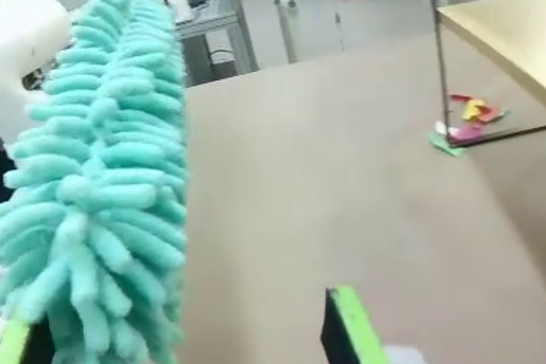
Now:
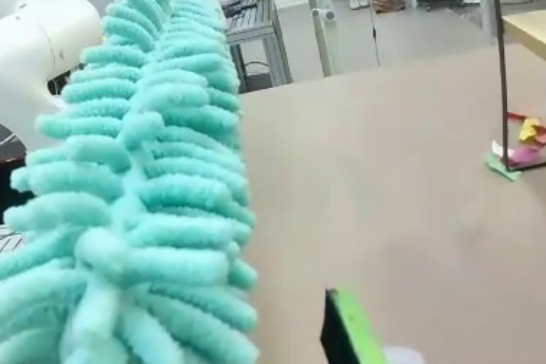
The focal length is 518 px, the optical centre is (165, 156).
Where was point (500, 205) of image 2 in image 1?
[442, 178]
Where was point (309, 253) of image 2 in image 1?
[267, 226]
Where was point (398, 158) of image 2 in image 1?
[349, 139]
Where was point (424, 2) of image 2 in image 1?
out of view
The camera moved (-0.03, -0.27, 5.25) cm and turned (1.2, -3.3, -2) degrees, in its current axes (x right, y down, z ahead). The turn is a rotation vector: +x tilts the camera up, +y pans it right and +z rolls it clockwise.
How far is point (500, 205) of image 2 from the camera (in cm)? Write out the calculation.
Same point in image 1: (442, 178)
Lens distortion: too large to triangulate
Estimated depth ~ 41.5 cm
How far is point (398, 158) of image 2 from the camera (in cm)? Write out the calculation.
Same point in image 1: (349, 139)
Lens distortion: too large to triangulate
Estimated depth ~ 54.8 cm
